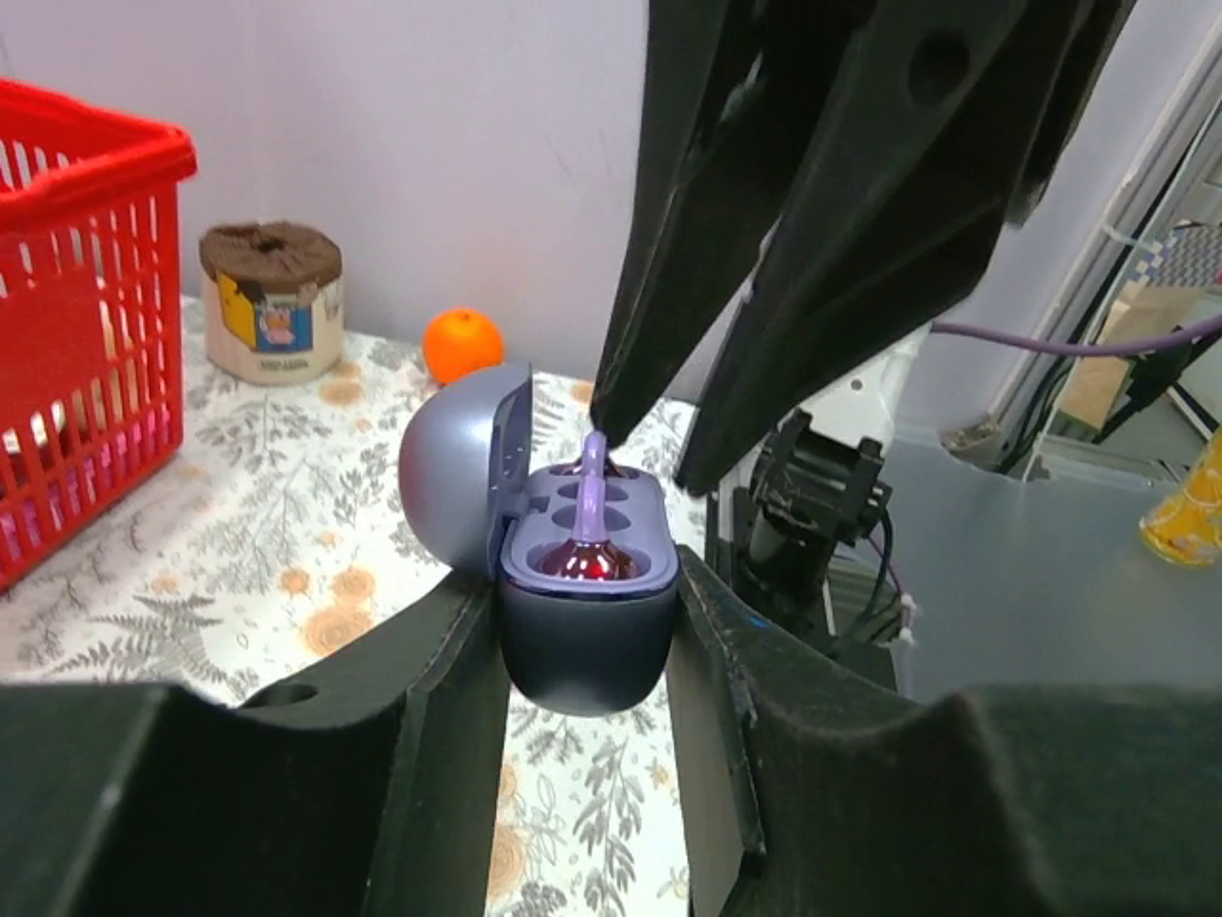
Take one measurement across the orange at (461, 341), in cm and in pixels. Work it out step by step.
Actual size ~ 7.3 cm
Edge pixels: (424, 356), (497, 327)
Size in pixels = sqrt((497 - 424)**2 + (356 - 327)**2) = 79 px
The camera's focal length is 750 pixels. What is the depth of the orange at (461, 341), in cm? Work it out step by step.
Distance from the camera = focal length * actual size / size in pixels = 750 * 7.3 / 79 = 69.3 cm
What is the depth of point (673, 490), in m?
0.653
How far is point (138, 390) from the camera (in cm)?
50.9
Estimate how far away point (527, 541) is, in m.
0.114
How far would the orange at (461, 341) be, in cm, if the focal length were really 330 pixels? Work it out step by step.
Distance from the camera = focal length * actual size / size in pixels = 330 * 7.3 / 79 = 30.5 cm
